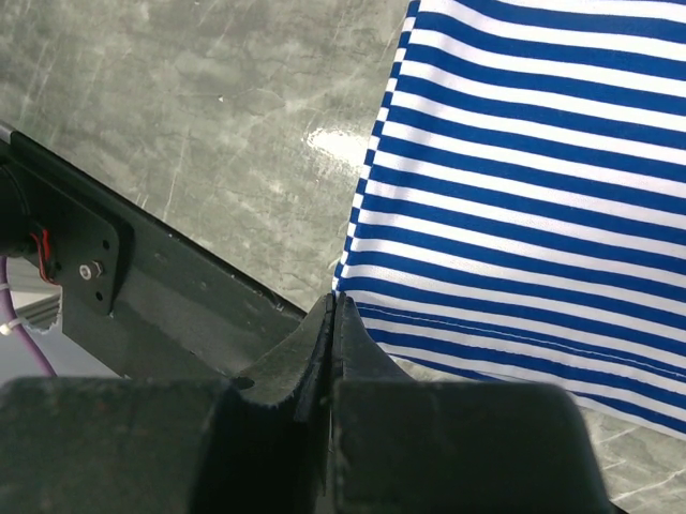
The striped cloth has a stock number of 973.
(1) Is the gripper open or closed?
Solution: Closed or nearly closed
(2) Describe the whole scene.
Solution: A dark gripper reaches in from the bottom of the view, with its tips at the corner of a blue and white striped cloth. The cloth lies on a streaky grey surface. On the left is a black bar with a plate and a bolt, with red and purple cables near it.
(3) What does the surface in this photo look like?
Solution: It is a grey, slightly shiny surface with pale streaks and scratches.
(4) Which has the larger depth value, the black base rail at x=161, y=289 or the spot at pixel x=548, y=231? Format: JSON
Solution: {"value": "black base rail at x=161, y=289"}
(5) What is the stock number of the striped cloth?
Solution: 973
